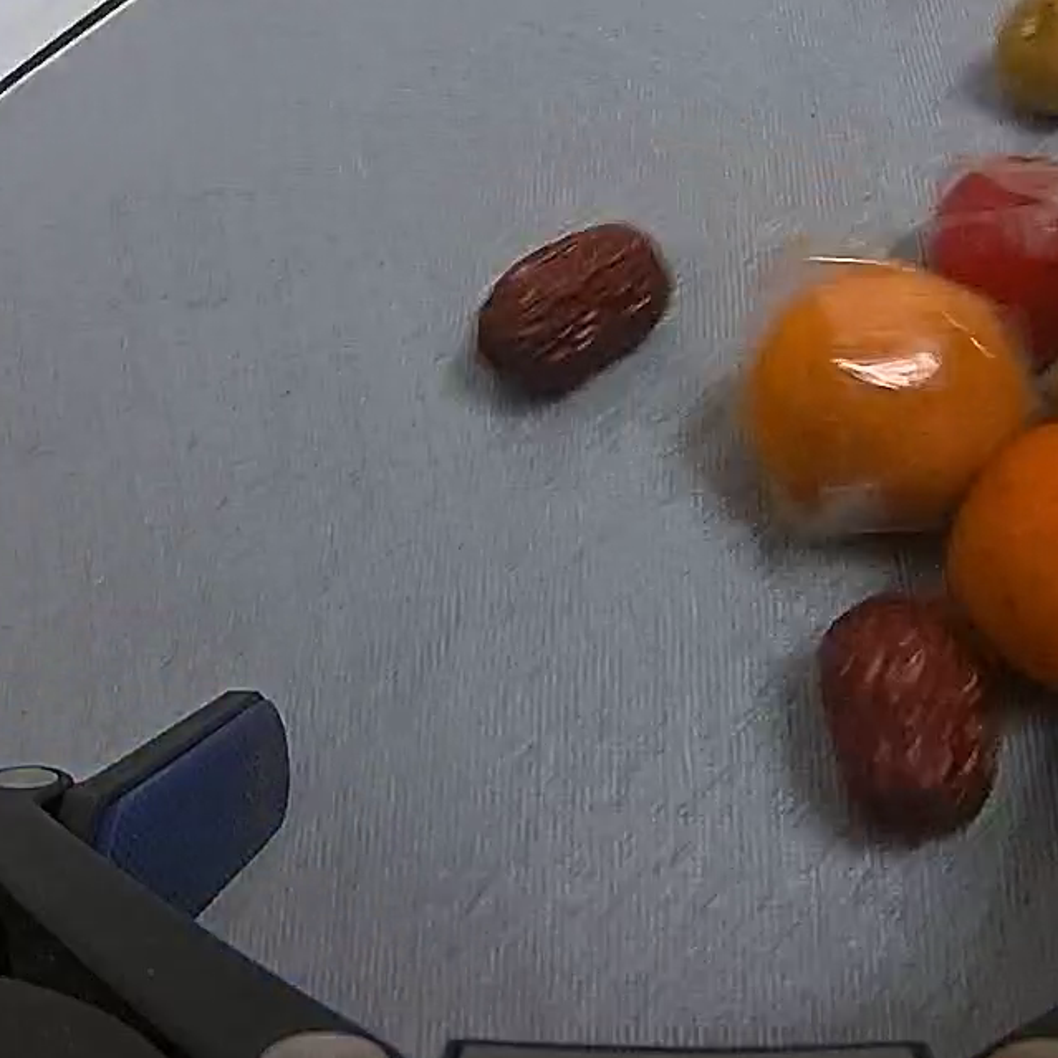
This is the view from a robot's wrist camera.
- Toward the dark red date: must the grey cloth at 398,562 shift left or right in the frame?
- right
- Is the dark red date more than 0.4 in wide from edge to edge? Reply YES or NO.
- YES
